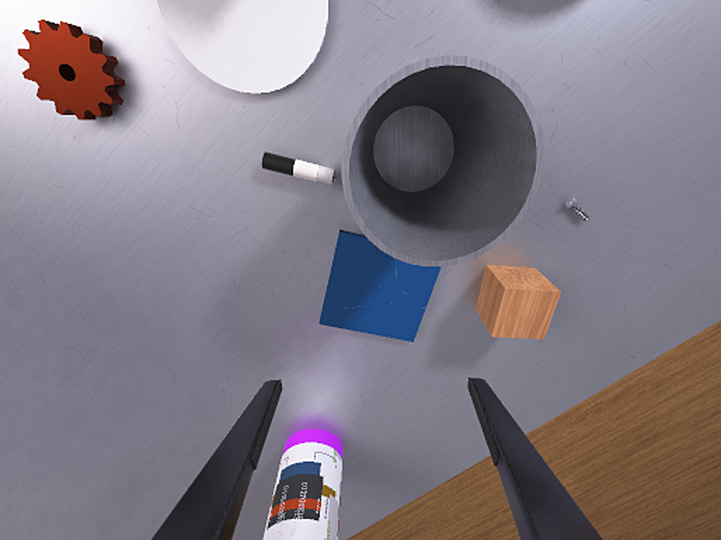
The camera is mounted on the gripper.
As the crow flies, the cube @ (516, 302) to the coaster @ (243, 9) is 0.234 metres.
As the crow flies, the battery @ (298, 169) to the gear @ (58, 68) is 0.134 metres.
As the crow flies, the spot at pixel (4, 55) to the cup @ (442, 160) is 0.254 metres.
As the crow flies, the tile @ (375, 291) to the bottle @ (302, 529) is 0.181 metres.
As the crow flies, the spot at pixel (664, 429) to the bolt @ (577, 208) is 1.589 metres.
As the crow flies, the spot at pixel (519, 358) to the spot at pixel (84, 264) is 0.347 metres.
